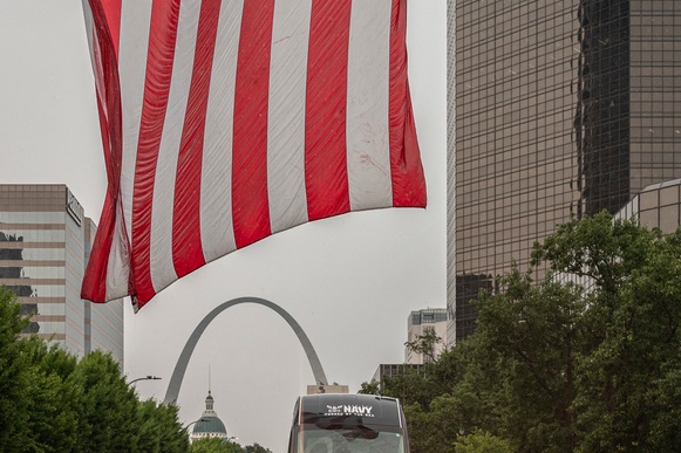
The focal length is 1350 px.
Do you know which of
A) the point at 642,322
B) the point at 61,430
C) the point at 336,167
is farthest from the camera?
the point at 61,430

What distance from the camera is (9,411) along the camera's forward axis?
4786 cm

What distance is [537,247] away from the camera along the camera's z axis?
55478 mm

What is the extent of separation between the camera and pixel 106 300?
1488 centimetres

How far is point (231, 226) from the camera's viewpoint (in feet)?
46.4

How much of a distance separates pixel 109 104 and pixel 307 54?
86.6 inches

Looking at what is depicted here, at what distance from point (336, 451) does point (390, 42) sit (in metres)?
9.18

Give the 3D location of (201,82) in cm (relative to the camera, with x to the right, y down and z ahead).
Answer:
(-149, -153, 1452)

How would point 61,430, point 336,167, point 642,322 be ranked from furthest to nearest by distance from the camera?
point 61,430
point 642,322
point 336,167

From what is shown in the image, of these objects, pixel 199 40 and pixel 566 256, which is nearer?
pixel 199 40

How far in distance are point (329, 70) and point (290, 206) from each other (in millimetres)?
1457

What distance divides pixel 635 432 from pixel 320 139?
38.7 m

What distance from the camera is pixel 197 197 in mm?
14424

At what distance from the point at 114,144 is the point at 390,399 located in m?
9.15

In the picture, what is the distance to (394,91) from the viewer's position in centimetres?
1343

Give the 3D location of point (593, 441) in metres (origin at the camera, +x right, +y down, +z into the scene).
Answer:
(9.47, 8.06, 50.24)

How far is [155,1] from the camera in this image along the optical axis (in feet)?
47.5

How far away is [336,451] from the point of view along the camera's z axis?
21009mm

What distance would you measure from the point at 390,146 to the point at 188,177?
2.46 metres

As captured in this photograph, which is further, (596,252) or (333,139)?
(596,252)

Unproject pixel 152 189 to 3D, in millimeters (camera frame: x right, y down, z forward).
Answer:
(-2008, -400, 14533)

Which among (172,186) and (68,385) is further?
(68,385)

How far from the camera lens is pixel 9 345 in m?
48.9
